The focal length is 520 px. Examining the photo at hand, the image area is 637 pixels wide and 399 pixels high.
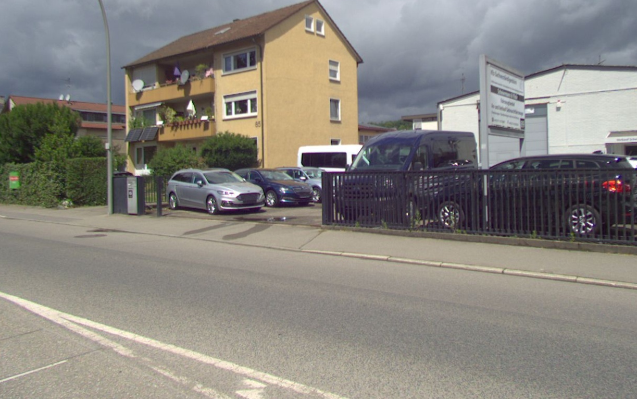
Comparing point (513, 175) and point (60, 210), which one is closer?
point (513, 175)

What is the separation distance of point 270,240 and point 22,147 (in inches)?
710

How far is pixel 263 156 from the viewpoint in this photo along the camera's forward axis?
101 feet

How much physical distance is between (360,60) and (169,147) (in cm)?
1532

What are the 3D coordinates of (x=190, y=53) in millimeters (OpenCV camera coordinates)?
(-8455, -9314, 33698)

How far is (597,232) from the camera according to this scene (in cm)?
992

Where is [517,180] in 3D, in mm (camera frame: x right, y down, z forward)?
(3866, -359, 10087)

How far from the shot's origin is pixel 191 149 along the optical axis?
36.9m

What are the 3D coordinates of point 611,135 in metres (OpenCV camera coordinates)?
(15.21, -3.24, 26.78)

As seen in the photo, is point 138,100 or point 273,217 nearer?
point 273,217

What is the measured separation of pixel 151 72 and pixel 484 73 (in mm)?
31662

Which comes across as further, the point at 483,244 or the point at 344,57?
the point at 344,57

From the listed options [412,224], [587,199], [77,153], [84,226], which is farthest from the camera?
[77,153]

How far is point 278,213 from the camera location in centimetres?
1724

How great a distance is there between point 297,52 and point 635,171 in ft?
85.3

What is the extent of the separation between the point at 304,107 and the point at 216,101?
18.6ft

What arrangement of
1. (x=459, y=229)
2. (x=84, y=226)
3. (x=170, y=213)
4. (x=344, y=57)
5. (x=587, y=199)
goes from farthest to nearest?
1. (x=344, y=57)
2. (x=170, y=213)
3. (x=84, y=226)
4. (x=459, y=229)
5. (x=587, y=199)

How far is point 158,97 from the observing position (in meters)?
36.3

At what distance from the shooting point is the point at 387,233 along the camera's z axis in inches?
454

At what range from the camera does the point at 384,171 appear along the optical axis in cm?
1168

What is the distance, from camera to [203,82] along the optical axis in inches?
1304

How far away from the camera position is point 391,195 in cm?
1169

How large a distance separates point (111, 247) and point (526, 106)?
10133 mm
